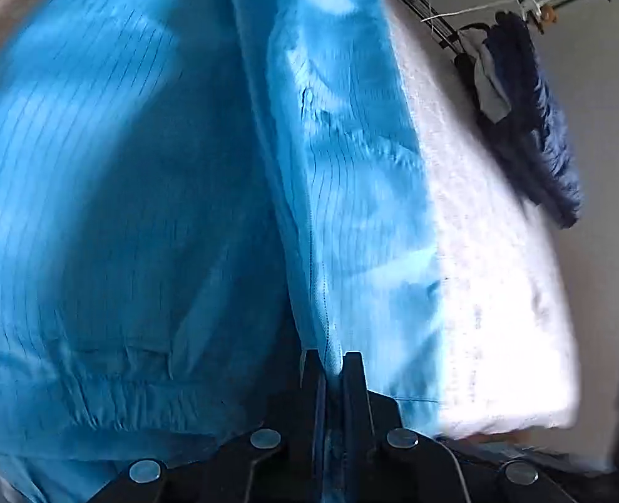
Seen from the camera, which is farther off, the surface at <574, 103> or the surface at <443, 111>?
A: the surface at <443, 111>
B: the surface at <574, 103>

B

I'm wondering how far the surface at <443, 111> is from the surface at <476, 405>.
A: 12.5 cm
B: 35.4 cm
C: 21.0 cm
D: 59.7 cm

B

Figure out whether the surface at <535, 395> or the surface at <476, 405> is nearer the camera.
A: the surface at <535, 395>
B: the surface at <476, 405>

B

